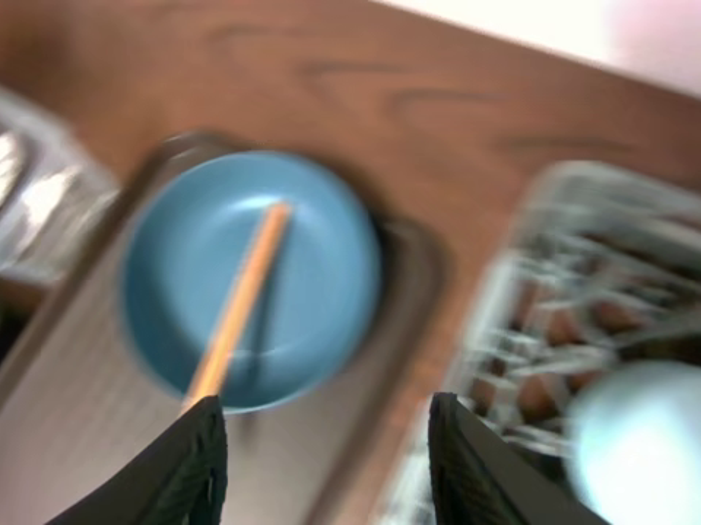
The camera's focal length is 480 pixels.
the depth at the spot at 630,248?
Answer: 0.362 m.
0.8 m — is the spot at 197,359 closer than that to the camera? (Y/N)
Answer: Y
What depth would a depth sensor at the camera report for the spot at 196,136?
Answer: 0.447 m.
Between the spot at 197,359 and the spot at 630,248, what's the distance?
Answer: Looks like 0.343 m.
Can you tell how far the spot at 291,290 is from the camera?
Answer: About 0.392 m from the camera.
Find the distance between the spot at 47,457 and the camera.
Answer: That's 0.379 m.
